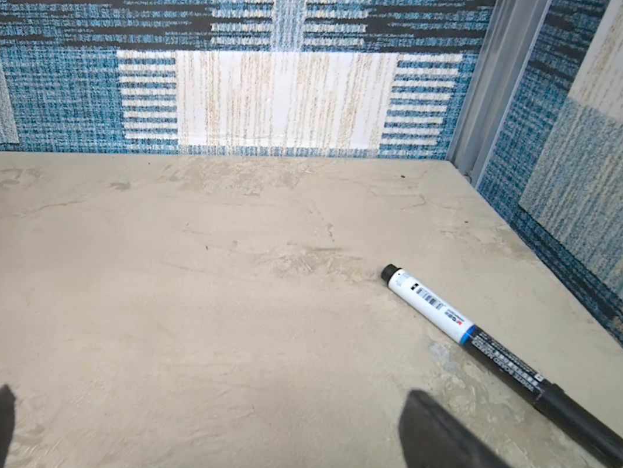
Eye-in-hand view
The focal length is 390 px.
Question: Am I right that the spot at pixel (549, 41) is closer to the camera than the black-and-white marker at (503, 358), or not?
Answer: no

